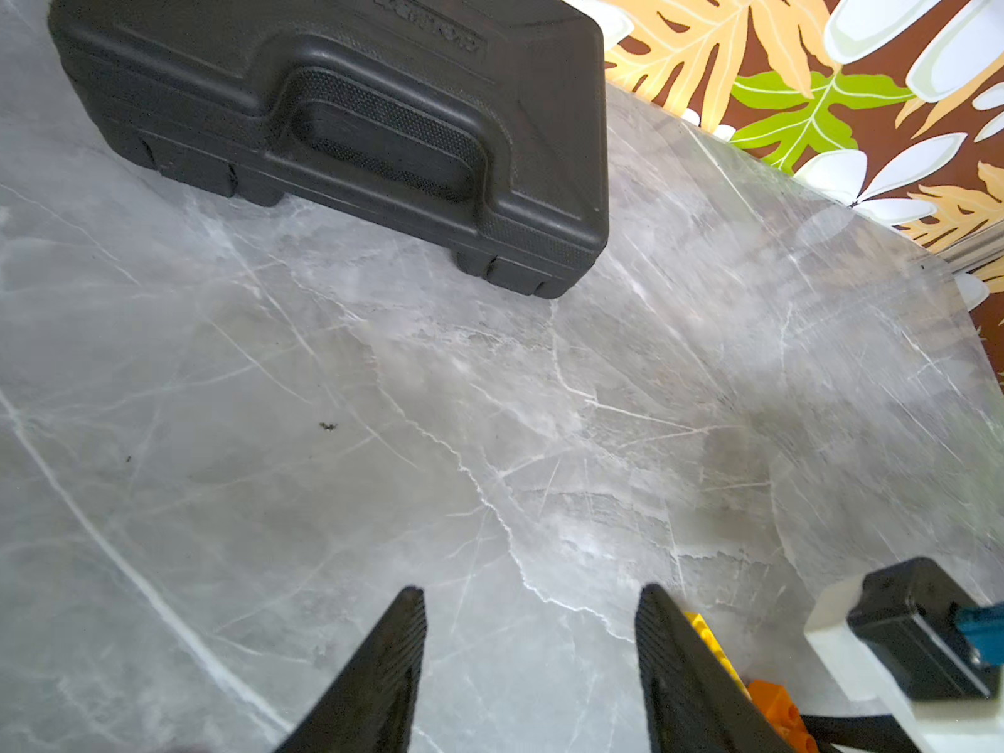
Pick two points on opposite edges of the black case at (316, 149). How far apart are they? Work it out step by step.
Physical span: about 23.2 cm
Opposite edges: (113, 149), (605, 149)
Span in the image = 605 - 113 = 492 px
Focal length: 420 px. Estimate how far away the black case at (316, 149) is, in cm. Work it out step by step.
Distance from the camera = focal length * physical span / span in the image = 420 * 23.2 / 492 = 19.8 cm
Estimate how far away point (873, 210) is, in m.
0.574
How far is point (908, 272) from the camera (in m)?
0.540
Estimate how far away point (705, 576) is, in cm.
25.2
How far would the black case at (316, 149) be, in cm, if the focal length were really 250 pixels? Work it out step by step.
Distance from the camera = focal length * physical span / span in the image = 250 * 23.2 / 492 = 11.8 cm
